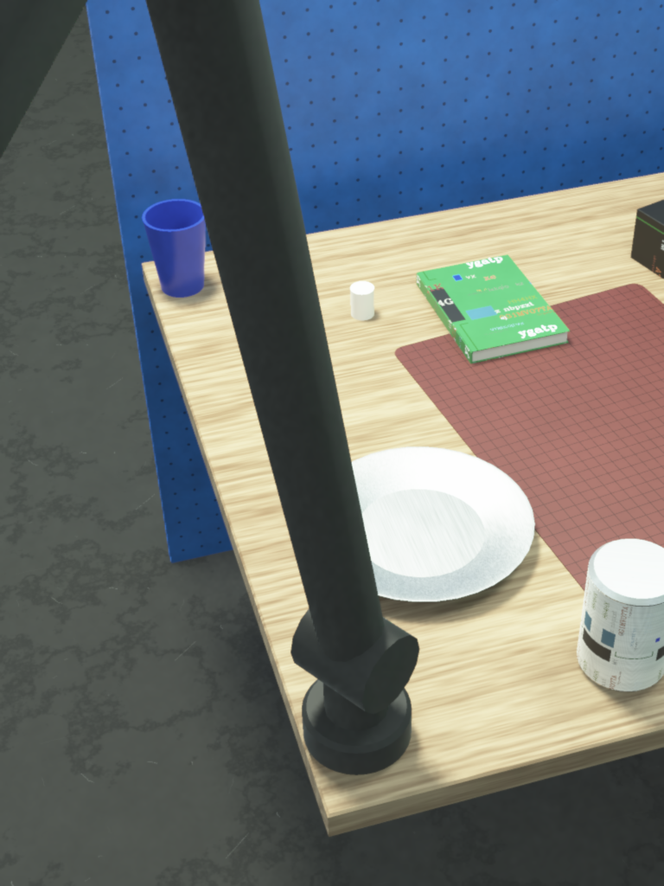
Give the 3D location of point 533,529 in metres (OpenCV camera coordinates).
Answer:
(0.184, 0.079, 1.197)

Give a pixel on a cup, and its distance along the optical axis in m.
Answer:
(177,245), 1.495 m

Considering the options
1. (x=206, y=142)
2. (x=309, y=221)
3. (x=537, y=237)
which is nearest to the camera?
(x=206, y=142)

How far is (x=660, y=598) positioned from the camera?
1.01 metres

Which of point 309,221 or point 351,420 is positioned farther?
point 309,221

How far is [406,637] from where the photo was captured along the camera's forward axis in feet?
3.16

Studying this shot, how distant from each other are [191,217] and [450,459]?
0.48 m

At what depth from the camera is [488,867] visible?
5.405 feet

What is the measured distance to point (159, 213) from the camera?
60.45 inches

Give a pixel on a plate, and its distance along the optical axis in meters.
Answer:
(440,523), 1.230 meters

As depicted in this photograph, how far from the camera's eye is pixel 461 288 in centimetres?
151.6

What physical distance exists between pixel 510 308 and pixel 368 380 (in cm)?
19.5

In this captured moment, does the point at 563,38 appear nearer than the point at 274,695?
Yes

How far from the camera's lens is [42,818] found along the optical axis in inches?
67.83

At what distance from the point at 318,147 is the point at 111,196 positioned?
1410 millimetres

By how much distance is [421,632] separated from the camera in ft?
3.71

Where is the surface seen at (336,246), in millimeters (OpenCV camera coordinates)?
(6, -245, 1631)

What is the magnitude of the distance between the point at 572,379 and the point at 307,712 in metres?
0.55

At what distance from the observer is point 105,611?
2007 mm
